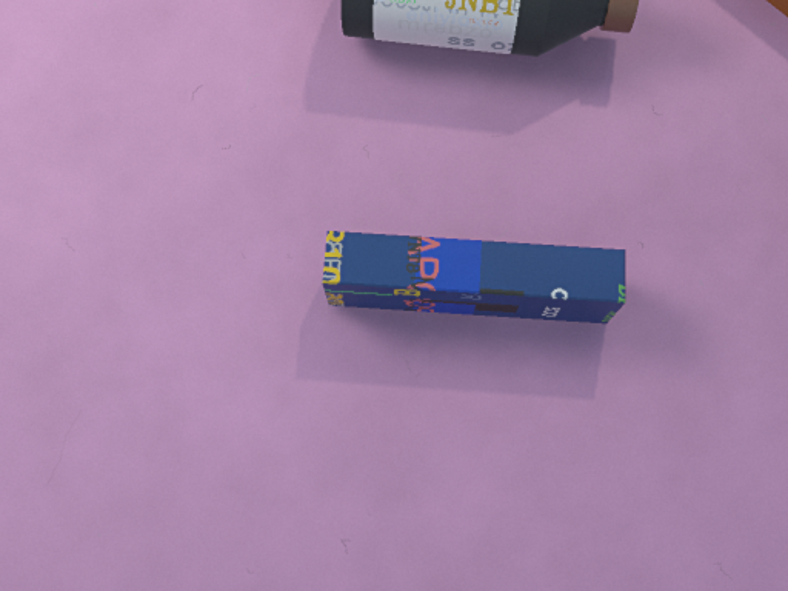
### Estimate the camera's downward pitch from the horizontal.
75°

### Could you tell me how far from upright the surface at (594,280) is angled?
90°

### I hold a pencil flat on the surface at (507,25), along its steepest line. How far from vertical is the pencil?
23°

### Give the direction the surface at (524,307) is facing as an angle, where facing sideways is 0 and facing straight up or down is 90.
0°

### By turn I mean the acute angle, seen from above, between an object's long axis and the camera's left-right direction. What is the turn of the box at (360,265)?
4°

